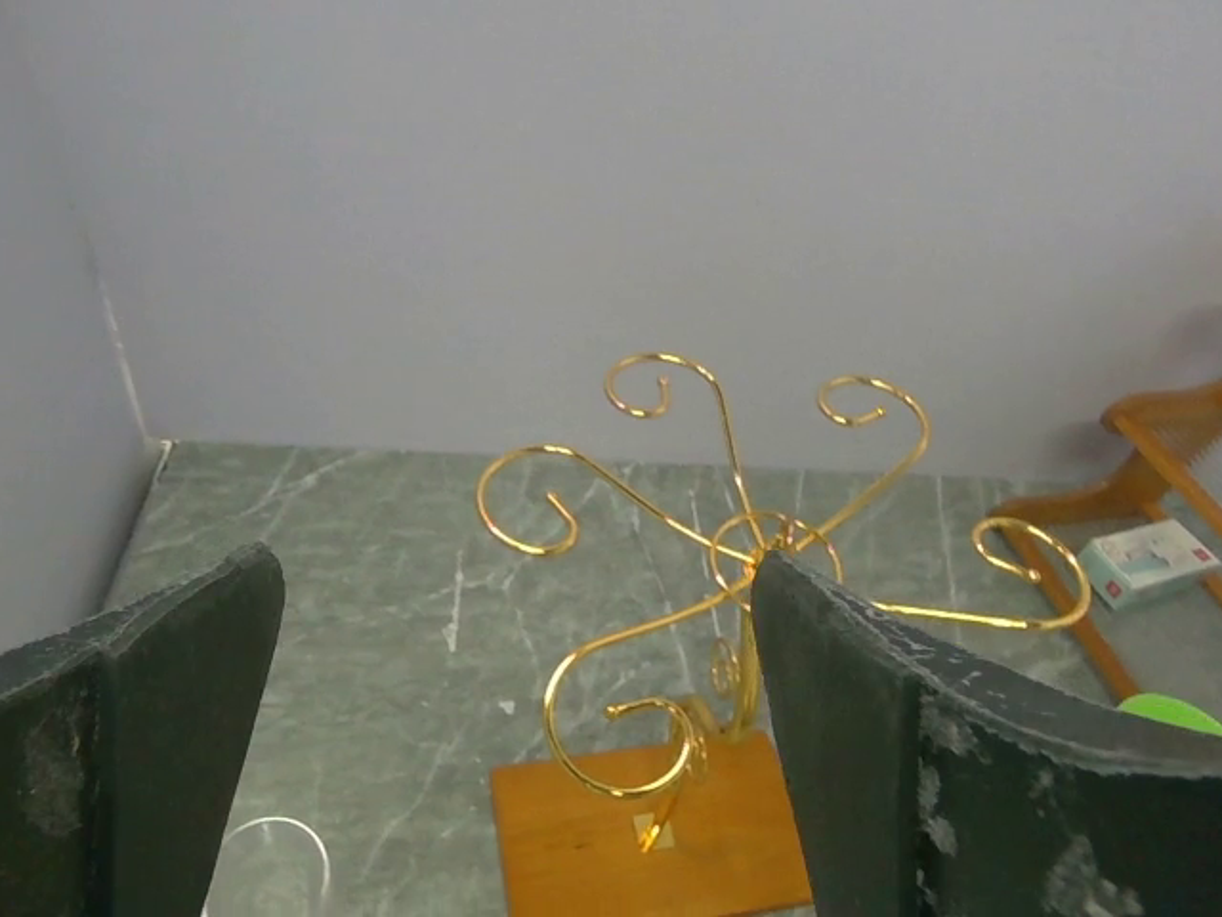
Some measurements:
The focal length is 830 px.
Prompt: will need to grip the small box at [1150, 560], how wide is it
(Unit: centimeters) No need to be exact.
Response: About 7 centimetres, judging by the image.

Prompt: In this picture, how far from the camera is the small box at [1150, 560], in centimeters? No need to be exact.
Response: 74 centimetres from the camera.

